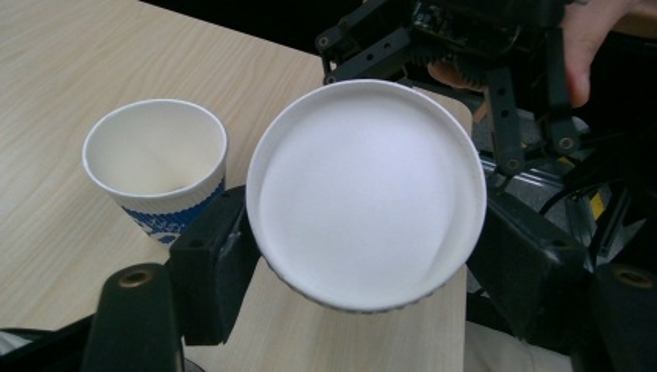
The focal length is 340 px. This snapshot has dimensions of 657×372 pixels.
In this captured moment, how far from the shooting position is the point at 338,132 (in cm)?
8.2

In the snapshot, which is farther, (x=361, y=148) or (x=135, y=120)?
(x=135, y=120)

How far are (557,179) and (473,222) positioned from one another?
1473mm

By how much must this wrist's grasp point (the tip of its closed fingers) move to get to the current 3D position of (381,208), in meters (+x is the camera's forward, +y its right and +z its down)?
(-0.034, 0.003, -0.002)

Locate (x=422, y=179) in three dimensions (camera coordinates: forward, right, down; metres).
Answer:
(0.080, 0.022, -0.002)

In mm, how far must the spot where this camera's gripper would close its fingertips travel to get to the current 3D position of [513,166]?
86

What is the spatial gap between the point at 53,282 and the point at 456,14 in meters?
0.298

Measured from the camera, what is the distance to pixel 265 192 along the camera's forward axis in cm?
8.1

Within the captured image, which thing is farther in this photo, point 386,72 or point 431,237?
point 386,72

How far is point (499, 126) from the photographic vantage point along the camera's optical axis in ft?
0.501

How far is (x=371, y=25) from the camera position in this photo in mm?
176

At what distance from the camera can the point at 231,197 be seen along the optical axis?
9.1 centimetres

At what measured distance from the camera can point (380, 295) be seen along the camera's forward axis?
74 mm

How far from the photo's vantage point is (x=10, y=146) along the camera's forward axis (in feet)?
0.930

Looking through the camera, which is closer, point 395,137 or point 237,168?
point 395,137

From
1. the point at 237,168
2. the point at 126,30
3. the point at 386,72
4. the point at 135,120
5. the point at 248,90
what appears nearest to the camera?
the point at 386,72

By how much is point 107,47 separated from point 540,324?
463mm

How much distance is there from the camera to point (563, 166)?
1.333 metres

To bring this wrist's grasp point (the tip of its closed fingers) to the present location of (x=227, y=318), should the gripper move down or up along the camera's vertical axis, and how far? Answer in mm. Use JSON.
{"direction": "down", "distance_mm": 22}

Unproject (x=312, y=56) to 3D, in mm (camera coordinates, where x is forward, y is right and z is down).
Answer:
(430, -22, -166)

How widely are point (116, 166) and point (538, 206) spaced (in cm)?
131.9

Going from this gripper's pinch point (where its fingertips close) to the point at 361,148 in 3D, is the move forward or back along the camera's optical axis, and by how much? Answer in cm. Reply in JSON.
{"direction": "back", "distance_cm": 3.2}

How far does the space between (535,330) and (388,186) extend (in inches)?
1.69

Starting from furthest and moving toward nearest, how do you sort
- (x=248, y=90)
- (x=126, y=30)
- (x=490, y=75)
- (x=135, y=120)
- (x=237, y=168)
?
(x=126, y=30) → (x=248, y=90) → (x=237, y=168) → (x=135, y=120) → (x=490, y=75)

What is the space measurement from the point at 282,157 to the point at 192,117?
168mm

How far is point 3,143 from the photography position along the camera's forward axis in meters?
0.284

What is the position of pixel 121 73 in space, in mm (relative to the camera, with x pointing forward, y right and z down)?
(355, -221, -120)
